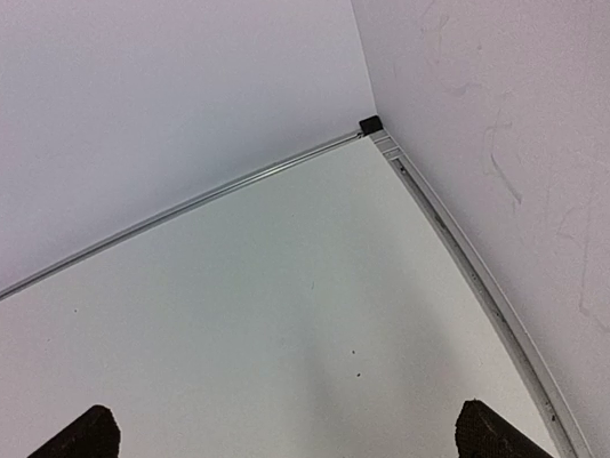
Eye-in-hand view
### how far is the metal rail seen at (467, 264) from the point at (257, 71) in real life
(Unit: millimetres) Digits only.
344

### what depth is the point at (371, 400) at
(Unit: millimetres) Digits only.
301

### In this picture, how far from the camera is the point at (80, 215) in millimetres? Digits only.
551

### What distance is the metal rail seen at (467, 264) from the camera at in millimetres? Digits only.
355

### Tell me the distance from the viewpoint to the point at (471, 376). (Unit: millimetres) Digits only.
287

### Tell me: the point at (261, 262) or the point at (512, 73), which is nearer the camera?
point at (512, 73)

